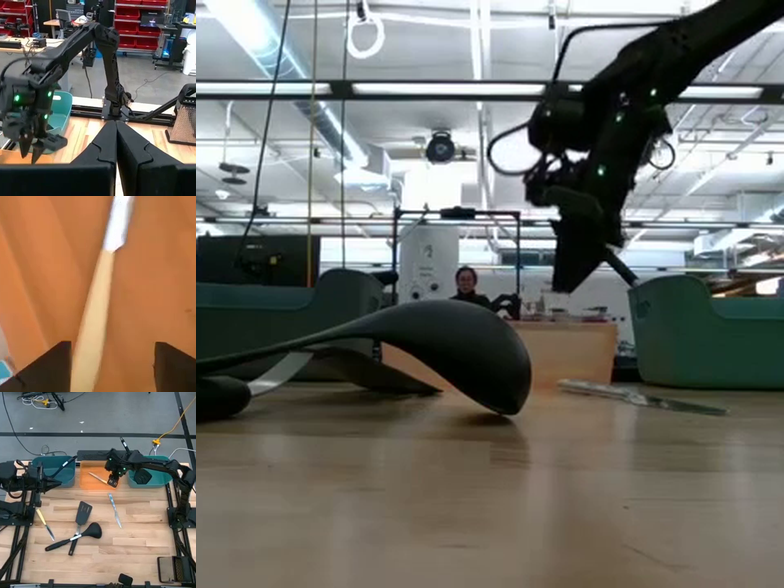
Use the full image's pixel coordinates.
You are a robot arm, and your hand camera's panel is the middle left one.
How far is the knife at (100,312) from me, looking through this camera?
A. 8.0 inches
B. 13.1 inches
A

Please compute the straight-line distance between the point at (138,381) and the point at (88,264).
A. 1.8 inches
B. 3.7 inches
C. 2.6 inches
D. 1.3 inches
B

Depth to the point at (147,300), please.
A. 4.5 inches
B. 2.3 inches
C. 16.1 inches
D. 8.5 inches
D

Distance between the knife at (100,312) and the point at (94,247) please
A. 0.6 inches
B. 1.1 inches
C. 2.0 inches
C

